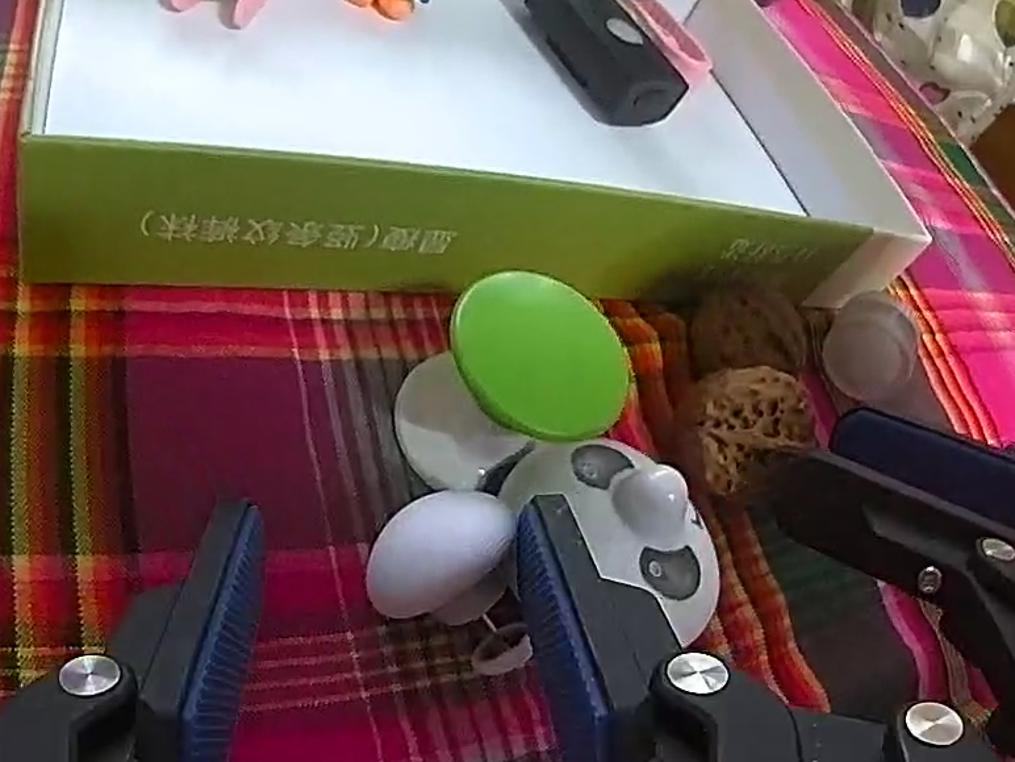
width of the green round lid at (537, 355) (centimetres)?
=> Probably around 3.3 cm.
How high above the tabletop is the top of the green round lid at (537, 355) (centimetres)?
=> Its top is 2.9 cm up.
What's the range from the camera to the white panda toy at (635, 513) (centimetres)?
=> Depth: 12.8 cm.
